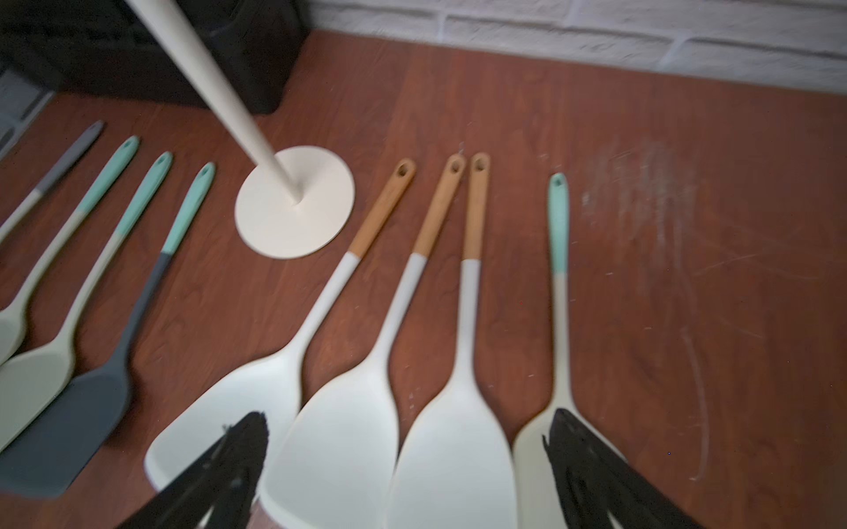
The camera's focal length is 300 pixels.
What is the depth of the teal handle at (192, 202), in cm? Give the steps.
True size ≈ 11.1 cm
Opposite edges: (167, 253), (212, 163)
Size in the image = √((212 − 167)² + (253 − 163)²) = 101 px
Depth = focal length × true size ÷ size in the image = 300 × 11.1 ÷ 101 = 33.0 cm
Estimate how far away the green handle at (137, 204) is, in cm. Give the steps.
True size ≈ 10.7 cm
Opposite edges: (120, 234), (169, 152)
Size in the image = √((169 − 120)² + (234 − 152)²) = 96 px
Depth = focal length × true size ÷ size in the image = 300 × 10.7 ÷ 96 = 33.4 cm
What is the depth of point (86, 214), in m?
0.35
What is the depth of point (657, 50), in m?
0.38
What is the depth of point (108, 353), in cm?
30.0
